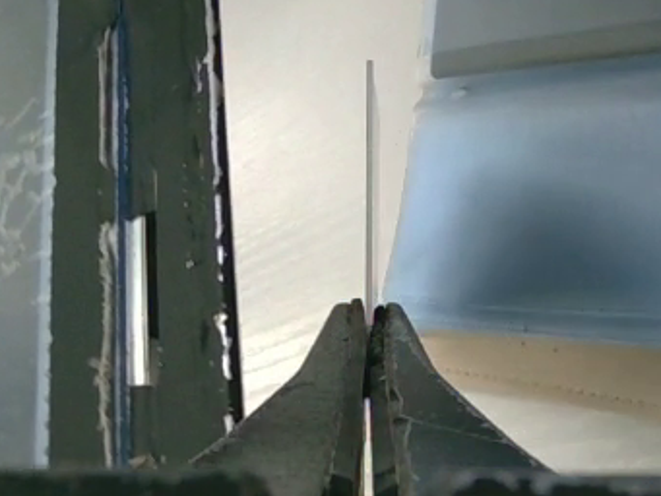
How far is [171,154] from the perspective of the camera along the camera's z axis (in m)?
0.34

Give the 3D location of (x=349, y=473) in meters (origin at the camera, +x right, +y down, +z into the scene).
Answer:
(0.002, 0.020, 0.077)

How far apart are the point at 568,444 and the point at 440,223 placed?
0.07 meters

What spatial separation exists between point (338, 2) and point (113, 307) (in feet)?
0.50

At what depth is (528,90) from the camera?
0.22m

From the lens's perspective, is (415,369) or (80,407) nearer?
(415,369)

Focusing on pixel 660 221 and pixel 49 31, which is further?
pixel 49 31

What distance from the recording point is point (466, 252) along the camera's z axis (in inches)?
8.70

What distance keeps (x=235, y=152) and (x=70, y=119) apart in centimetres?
12.5

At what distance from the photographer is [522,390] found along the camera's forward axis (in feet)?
0.70

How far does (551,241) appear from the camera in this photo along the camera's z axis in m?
0.20

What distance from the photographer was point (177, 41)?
357 millimetres

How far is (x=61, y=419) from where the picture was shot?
35.7 centimetres

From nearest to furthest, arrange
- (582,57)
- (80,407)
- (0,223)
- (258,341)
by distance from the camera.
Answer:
(582,57) < (258,341) < (80,407) < (0,223)

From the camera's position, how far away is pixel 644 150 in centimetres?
19.2

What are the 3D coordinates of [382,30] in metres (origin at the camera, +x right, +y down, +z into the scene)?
(0.018, -0.072, 0.274)

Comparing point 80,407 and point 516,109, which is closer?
point 516,109

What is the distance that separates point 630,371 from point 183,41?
239mm

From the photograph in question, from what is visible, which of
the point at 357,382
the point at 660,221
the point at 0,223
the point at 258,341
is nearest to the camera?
the point at 357,382

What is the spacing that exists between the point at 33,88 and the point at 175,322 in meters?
0.19

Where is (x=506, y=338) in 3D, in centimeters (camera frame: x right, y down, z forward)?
(4.5, 2.3, 21.2)

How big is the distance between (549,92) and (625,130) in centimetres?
2.4

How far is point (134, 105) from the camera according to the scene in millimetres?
369
